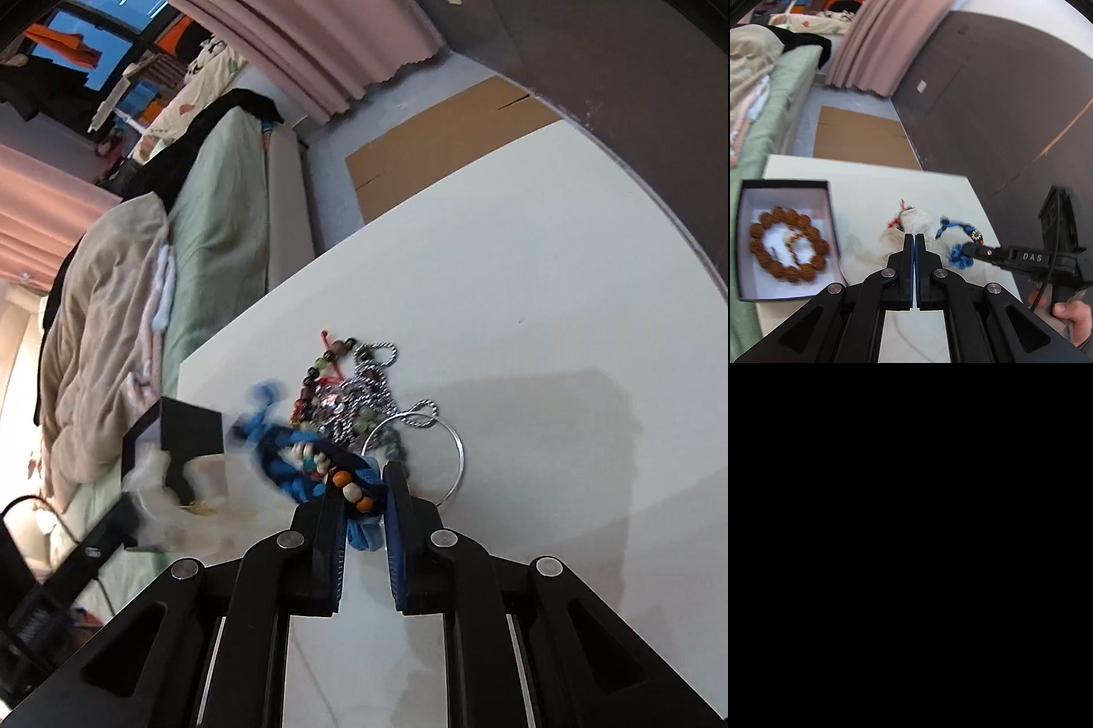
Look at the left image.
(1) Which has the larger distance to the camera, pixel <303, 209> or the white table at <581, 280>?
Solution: Pixel <303, 209>
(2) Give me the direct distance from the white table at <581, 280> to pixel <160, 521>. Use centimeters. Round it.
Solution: 23 cm
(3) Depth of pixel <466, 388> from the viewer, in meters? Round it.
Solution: 0.16 m
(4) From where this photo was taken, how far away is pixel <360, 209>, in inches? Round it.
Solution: 39 in
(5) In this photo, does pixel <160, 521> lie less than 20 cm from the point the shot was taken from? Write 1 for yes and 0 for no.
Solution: 1
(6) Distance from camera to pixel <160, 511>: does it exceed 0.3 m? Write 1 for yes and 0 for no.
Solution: 0
